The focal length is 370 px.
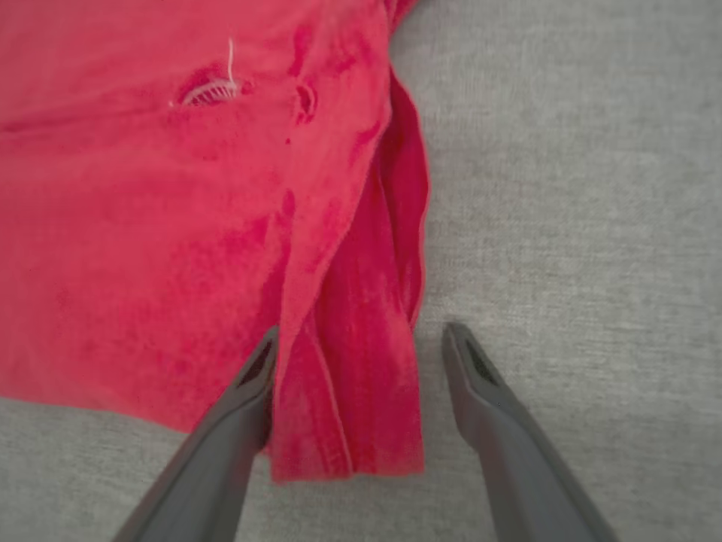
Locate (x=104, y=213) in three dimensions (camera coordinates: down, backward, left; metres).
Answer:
(-0.021, -0.134, 0.094)

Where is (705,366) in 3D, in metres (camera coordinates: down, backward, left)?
(0.025, -0.097, -0.092)

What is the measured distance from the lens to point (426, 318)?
11.0cm

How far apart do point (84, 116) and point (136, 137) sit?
1.19 inches

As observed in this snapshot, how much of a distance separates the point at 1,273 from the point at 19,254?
11 mm

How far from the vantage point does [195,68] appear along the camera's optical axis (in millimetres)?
141

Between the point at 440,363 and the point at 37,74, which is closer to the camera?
the point at 440,363

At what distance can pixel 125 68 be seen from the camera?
0.148 m

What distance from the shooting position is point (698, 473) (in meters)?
0.093

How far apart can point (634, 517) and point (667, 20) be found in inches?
6.12

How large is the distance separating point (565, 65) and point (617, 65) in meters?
0.017

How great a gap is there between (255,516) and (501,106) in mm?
149

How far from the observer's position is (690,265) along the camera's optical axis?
103mm

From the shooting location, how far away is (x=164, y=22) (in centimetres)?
15.2

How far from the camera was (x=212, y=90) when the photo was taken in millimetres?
137

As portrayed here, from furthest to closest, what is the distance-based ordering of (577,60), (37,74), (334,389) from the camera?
(37,74), (577,60), (334,389)

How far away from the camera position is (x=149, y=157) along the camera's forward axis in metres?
0.135

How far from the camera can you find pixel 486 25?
0.132 m

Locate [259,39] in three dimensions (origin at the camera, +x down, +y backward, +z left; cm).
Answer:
(-8.6, -13.7, 3.8)

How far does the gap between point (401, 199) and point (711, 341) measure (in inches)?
3.64

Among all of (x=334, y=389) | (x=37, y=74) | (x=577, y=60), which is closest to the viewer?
(x=334, y=389)

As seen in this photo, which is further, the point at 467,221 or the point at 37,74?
the point at 37,74

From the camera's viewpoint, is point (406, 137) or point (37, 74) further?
point (37, 74)
